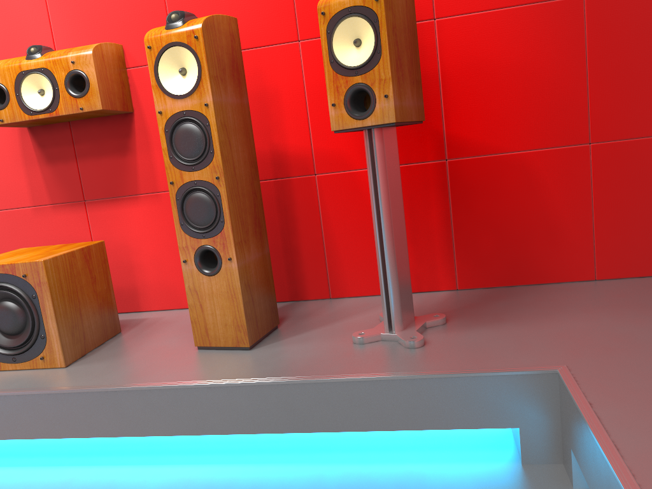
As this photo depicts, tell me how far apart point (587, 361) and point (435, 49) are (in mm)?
1202

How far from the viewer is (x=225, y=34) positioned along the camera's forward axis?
1742 mm

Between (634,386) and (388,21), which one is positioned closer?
(634,386)

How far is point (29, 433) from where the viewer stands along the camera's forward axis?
5.53 ft

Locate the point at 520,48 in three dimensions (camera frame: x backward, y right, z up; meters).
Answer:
(-1.98, 0.68, 0.69)

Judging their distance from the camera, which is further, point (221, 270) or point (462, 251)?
point (462, 251)

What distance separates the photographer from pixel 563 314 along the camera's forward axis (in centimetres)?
176

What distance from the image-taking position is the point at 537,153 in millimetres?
2035

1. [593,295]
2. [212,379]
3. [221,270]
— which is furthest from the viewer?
[593,295]

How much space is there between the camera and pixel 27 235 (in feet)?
8.07

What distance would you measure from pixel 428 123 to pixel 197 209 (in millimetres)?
910

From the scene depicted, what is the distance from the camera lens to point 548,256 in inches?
82.5

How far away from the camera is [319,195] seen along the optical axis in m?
2.20

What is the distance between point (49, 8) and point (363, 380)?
1.93 metres

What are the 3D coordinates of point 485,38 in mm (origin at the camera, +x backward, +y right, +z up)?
(-1993, 563, 727)

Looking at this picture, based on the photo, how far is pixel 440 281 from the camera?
2.18m

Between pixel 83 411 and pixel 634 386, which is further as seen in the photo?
pixel 83 411

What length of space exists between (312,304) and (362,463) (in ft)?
2.65

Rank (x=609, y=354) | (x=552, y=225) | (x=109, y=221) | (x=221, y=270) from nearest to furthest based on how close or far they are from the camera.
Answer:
(x=609, y=354) → (x=221, y=270) → (x=552, y=225) → (x=109, y=221)

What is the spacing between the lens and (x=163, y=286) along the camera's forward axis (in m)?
2.39

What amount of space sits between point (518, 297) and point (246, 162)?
1055 mm

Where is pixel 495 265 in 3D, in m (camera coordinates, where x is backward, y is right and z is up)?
(-2.13, 0.64, -0.08)

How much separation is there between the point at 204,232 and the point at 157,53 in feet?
1.80
